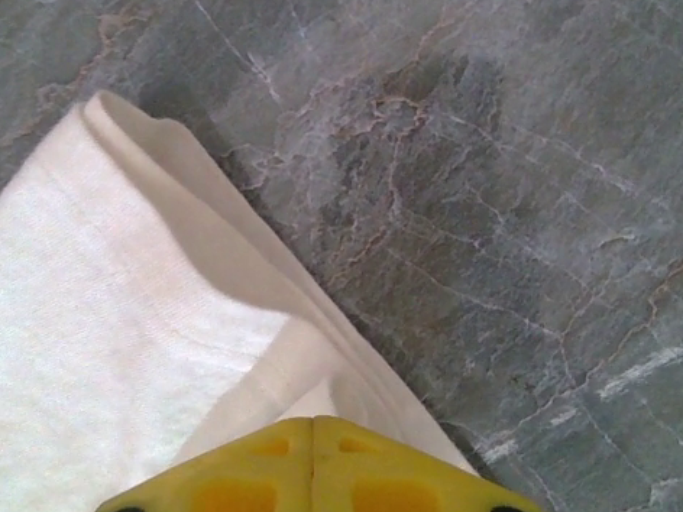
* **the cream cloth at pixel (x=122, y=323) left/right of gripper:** left
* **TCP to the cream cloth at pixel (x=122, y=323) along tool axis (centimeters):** 3.6
